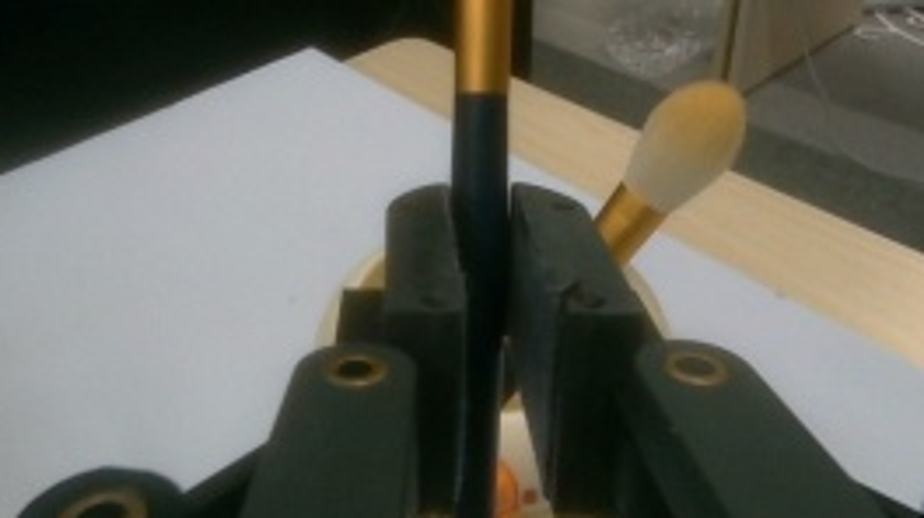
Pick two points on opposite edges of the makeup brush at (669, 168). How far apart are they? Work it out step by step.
Physical size: about 2.0 cm
Edge pixels: (641, 138), (694, 195)
Size in the image = sqrt((694 - 641)^2 + (195 - 138)^2) = 78 px
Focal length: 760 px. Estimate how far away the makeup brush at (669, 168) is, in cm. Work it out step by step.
Distance from the camera = focal length * physical size / size in the image = 760 * 2.0 / 78 = 19.5 cm
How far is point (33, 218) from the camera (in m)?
0.442
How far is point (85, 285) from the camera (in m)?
0.392
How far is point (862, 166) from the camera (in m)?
1.539
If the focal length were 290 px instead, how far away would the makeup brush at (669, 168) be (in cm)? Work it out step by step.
Distance from the camera = focal length * physical size / size in the image = 290 * 2.0 / 78 = 7.4 cm
